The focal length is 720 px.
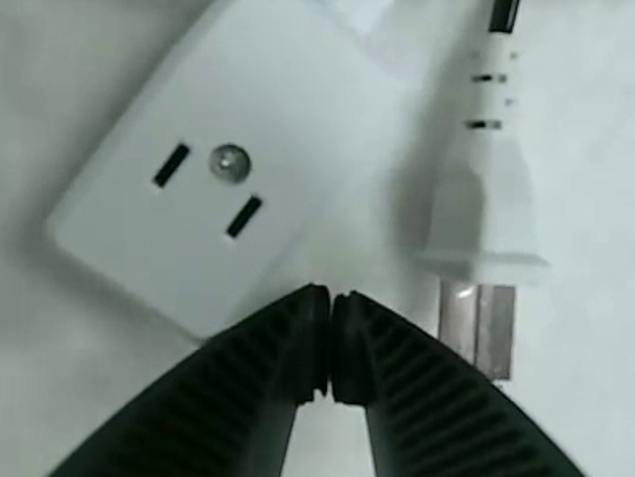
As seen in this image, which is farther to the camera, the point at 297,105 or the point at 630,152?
the point at 630,152

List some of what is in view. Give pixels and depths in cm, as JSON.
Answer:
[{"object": "big socket", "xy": [219, 173], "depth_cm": 10.1}]

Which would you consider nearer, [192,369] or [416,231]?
[192,369]

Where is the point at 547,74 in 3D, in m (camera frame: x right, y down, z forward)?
(0.039, -0.028, 0.121)

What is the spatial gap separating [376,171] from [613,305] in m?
0.05

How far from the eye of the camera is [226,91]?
9.8 cm

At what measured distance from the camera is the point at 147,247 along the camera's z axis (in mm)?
103

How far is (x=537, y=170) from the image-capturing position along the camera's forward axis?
0.408 ft

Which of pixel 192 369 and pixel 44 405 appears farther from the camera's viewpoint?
pixel 44 405

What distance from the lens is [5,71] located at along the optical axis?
0.387ft

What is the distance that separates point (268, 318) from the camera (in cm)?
11.5

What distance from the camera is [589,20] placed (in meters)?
0.12

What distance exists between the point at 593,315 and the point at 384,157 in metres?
0.05

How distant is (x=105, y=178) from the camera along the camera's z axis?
10.1cm

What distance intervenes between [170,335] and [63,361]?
0.72 inches

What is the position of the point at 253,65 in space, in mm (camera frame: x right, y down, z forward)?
(-8, -23, 98)

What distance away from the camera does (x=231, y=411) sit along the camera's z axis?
97 millimetres

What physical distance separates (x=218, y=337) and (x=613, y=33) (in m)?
0.08
